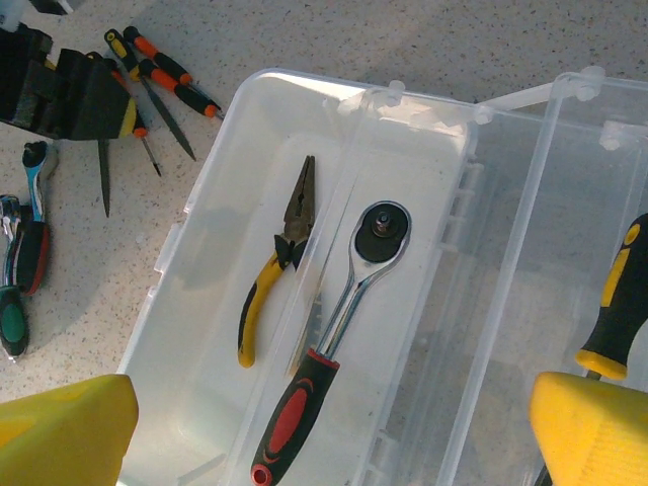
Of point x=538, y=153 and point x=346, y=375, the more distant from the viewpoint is point x=346, y=375.
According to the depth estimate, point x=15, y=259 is 341 millimetres from the camera.
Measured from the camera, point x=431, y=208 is 281 millimetres away.
